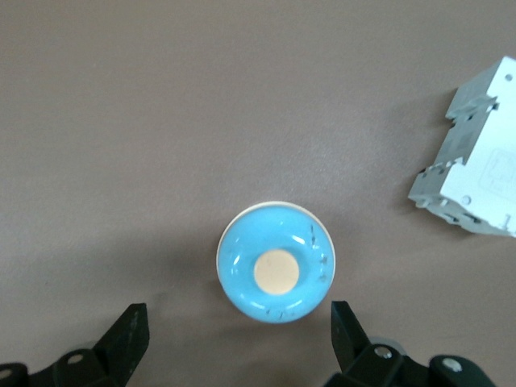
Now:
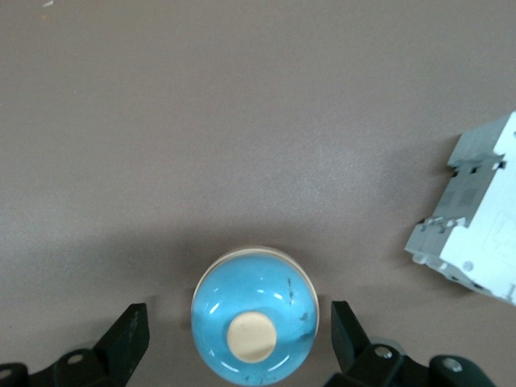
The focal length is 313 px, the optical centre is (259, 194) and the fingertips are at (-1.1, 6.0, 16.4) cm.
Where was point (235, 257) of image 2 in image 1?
[252, 210]
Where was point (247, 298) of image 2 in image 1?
[271, 239]
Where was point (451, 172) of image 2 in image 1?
[449, 123]
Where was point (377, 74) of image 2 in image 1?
[376, 36]
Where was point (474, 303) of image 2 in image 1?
[475, 244]
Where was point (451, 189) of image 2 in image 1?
[450, 138]
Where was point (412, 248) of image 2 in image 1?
[414, 194]
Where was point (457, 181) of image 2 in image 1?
[455, 130]
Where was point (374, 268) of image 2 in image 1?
[380, 215]
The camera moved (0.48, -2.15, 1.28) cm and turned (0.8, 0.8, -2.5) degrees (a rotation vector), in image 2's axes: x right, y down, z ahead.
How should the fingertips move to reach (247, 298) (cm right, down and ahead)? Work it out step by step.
Match in image 1: (271, 239)
Lens distortion: small
Without the rotation = (271, 239) rotated by (-0.8, -0.8, 2.5) degrees = (265, 244)
Parallax in y = 244 - 298 = -54 px
Pixels from centre = 244 - 194 = 50 px
Depth = (focal length × move down - pixels from centre × move ahead) / parallax = (313 × (-2.15) - 50 × 1.28) / (-54) = (-672.95 - 64) / (-54) = -736.95 / (-54) = 13.6 cm
Right of the camera = (x - centre x) × depth / focal length = (247 - 259) × 13.6 / 313 = -0.5 cm
Down from the camera = (y - centre y) × depth / focal length = (298 - 194) × 13.6 / 313 = 4.5 cm
From the fingertips = (right, down, depth) - fingertips = (-0.5, 4.5, 13.6) - (-1.1, 6.0, 16.4) = (0.6, -1.5, -2.8) cm
Between the fingers? maybe
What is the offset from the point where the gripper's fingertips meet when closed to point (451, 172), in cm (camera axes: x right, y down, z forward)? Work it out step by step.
Match in image 1: (449, 123)
Lens distortion: small
Without the rotation = (449, 123) rotated by (-0.8, -0.8, 2.5) degrees = (445, 136)
Parallax in y = 136 - 172 = -36 px
Pixels from centre = 136 - 194 = -58 px
Depth = (focal length × move down - pixels from centre × move ahead) / parallax = (313 × (-2.15) - (-58) × 1.28) / (-36) = (-672.95 - (-74.24)) / (-36) = -598.71 / (-36) = 16.6 cm
Right of the camera = (x - centre x) × depth / focal length = (451 - 259) × 16.6 / 313 = 10.2 cm
Down from the camera = (y - centre y) × depth / focal length = (172 - 194) × 16.6 / 313 = -1.2 cm
From the fingertips = (right, down, depth) - fingertips = (10.2, -1.2, 16.6) - (-1.1, 6.0, 16.4) = (11.3, -7.2, 0.2) cm
Between the fingers? no
